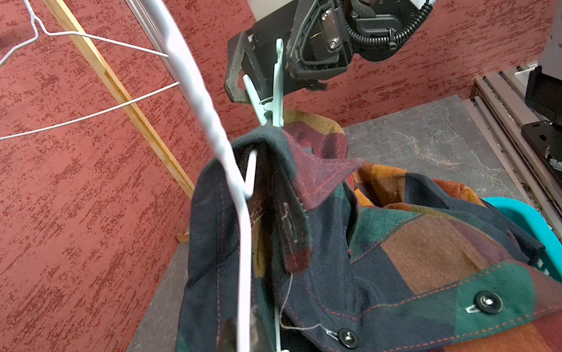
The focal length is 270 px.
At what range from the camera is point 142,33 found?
732 millimetres

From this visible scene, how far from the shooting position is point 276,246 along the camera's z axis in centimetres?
15.4

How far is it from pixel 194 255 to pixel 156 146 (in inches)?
17.55

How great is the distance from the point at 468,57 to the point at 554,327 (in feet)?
2.287

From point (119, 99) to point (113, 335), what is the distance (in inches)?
17.43

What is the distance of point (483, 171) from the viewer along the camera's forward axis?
20.90 inches

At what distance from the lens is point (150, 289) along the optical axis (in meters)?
0.615

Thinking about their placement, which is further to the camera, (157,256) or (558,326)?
(157,256)

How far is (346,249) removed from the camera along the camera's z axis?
203mm

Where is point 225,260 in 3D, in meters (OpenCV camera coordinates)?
(-0.029, 0.040, 0.138)

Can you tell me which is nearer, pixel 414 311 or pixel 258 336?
pixel 258 336

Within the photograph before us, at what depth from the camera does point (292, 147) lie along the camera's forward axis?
12.5 centimetres

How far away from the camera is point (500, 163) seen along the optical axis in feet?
1.736

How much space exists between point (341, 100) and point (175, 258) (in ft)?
2.014

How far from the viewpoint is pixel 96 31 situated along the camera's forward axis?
1.948 ft

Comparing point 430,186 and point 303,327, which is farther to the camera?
point 430,186

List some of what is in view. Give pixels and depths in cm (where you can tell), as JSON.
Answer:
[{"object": "plaid shirt", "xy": [445, 271], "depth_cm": 19.4}, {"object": "white hanger", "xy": [245, 229]}]

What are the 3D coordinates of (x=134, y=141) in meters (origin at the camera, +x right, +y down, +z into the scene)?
(-0.368, -0.080, 0.639)
